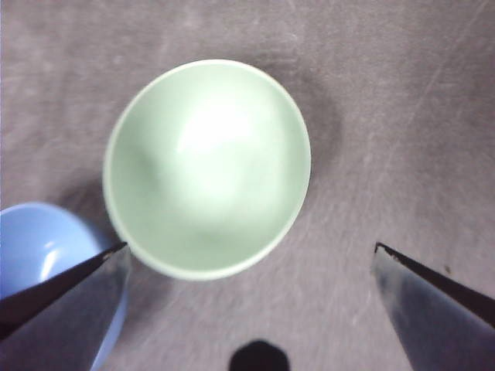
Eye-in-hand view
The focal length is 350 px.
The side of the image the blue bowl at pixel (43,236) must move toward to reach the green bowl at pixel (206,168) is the right.
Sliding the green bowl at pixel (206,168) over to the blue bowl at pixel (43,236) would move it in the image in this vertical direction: down.
